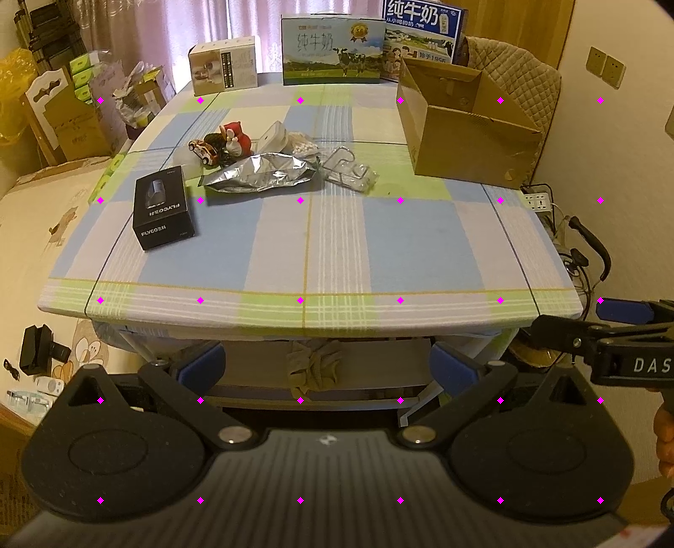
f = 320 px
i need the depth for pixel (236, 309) 13.0 inches
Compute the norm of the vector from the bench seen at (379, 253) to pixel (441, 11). 27.8 inches
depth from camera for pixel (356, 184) 18.5 inches
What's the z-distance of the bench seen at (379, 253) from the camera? 15.2 inches
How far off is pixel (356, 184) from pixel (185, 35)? 64.6 inches
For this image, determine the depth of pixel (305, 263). 14.7 inches
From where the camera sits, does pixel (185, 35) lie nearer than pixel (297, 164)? no
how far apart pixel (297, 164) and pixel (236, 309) 9.3 inches
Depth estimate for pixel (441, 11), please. 22.3 inches
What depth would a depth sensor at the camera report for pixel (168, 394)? 2.8 inches
